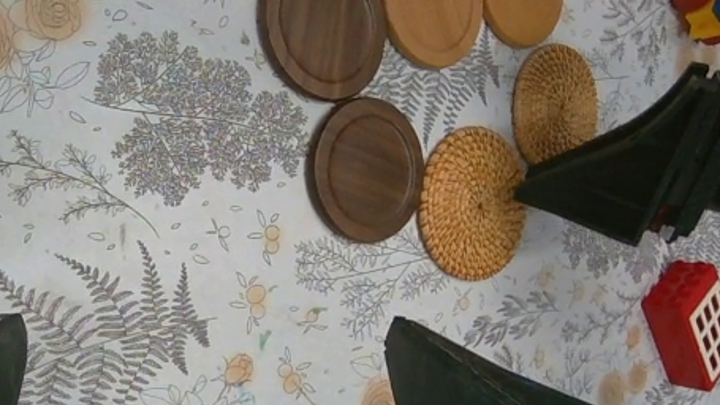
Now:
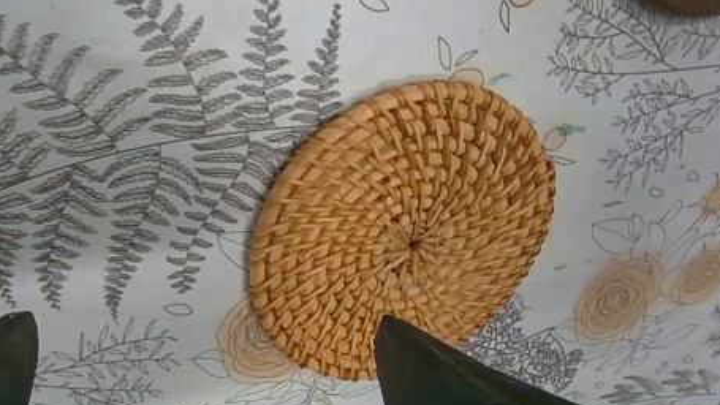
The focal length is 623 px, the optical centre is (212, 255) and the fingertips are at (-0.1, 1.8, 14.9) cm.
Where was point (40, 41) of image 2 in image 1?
[40, 296]
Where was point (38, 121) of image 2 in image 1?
[39, 336]
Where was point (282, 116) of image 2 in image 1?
[165, 320]
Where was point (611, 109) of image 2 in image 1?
[337, 297]
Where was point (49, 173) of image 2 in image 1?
[45, 365]
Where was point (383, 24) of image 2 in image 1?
[207, 268]
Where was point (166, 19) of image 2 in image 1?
[101, 279]
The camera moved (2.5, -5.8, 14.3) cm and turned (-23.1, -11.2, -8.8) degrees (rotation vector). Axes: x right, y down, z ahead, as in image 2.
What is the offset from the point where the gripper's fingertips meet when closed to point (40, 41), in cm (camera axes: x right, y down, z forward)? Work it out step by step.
In image 1: (40, 296)
Lens distortion: small
Corrected for the turn = (40, 296) rotated by (23.1, 11.2, 8.8) degrees = (176, 21)
Disparity in x = 176 - 40 = 136 px
Pixels from centre = 176 - 212 = -36 px
Depth = (focal length * move right - pixels from centre * move ahead) / disparity = (623 * 2.5 - (-36) * 14.3) / 136 = (1557.5 - (-514.8)) / 136 = 2072.3 / 136 = 15.2 cm
Right of the camera = (x - centre x) * depth / focal length = (40 - 212) * 15.2 / 623 = -4.2 cm
Down from the camera = (y - centre y) * depth / focal length = (41 - 255) * 15.2 / 623 = -5.2 cm
From the fingertips = (right, down, depth) - fingertips = (-4.2, -5.2, 15.2) - (-0.1, 1.8, 14.9) = (-4.1, -7.0, 0.3) cm
Would the fingertips close on that exact spot? no
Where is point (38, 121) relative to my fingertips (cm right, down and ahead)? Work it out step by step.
In image 1: (39, 336)
Lens distortion: small
Corrected for the turn = (39, 336) rotated by (23.1, 11.2, 8.8) degrees = (172, 63)
Disparity in x = 172 - 38 = 134 px
Pixels from centre = 172 - 212 = -40 px
Depth = (focal length * move right - pixels from centre * move ahead) / disparity = (623 * 2.5 - (-40) * 14.3) / 134 = (1557.5 - (-572)) / 134 = 2129.5 / 134 = 15.9 cm
Right of the camera = (x - centre x) * depth / focal length = (38 - 212) * 15.9 / 623 = -4.4 cm
Down from the camera = (y - centre y) * depth / focal length = (121 - 255) * 15.9 / 623 = -3.4 cm
From the fingertips = (right, down, depth) - fingertips = (-4.4, -3.4, 15.9) - (-0.1, 1.8, 14.9) = (-4.3, -5.2, 1.0) cm
Would the fingertips close on that exact spot? no
